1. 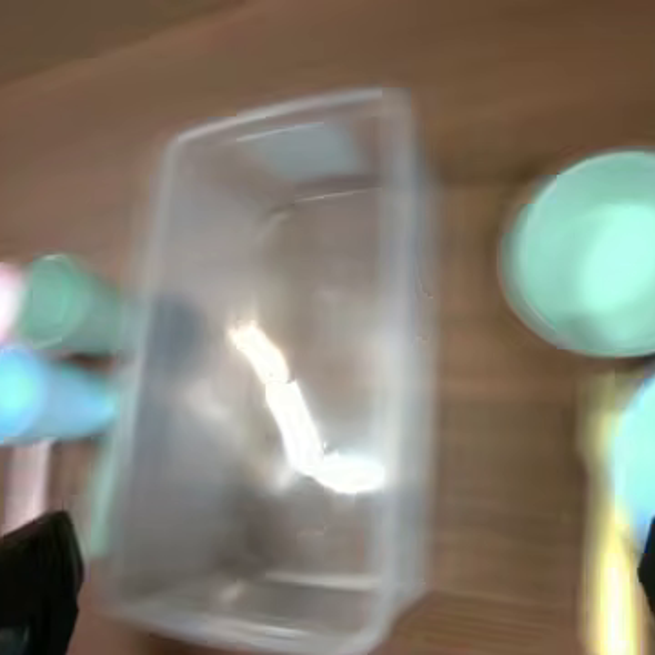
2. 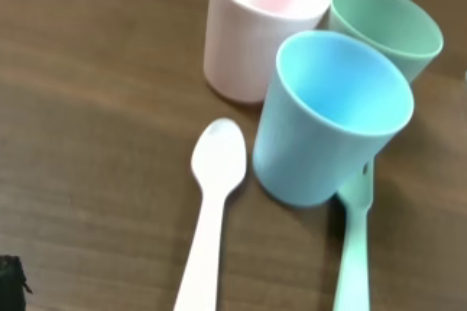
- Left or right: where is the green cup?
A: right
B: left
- A
